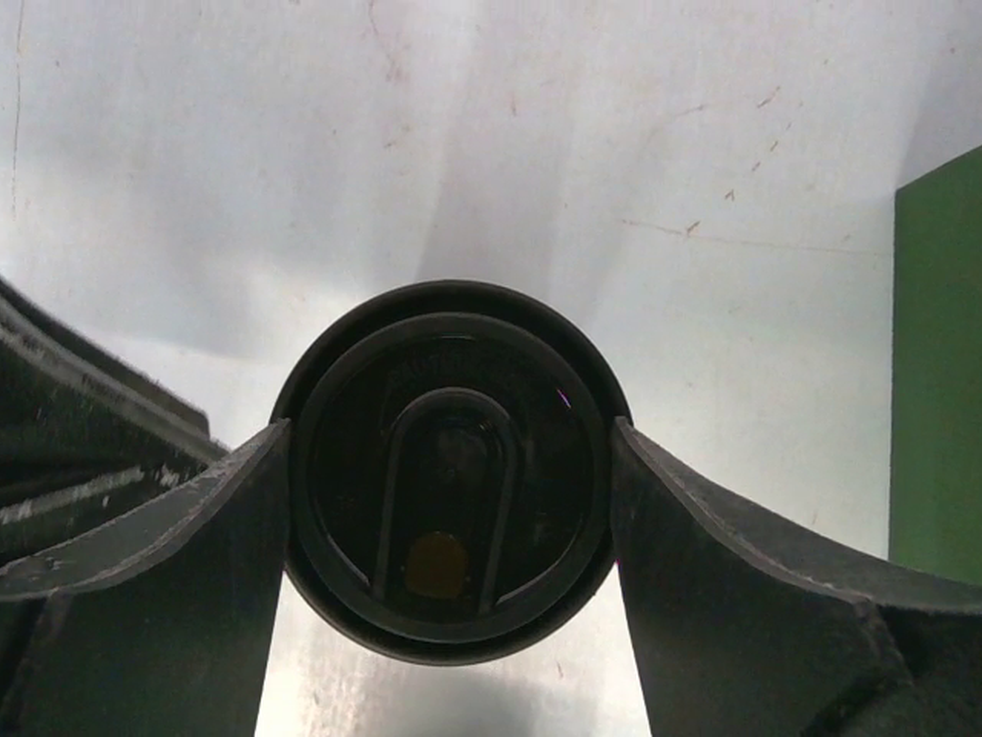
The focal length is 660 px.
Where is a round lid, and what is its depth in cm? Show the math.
Pixel: (451, 399)
Edge pixels: (451, 283), (451, 662)
Span in the image = 662 − 283 = 379 px
Physical span ≈ 8.6 cm
Distance = focal length × physical span / span in the image = 660 × 8.6 / 379 = 15.0 cm
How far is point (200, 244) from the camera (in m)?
0.279
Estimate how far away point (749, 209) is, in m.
0.267
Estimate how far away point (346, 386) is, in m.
0.143
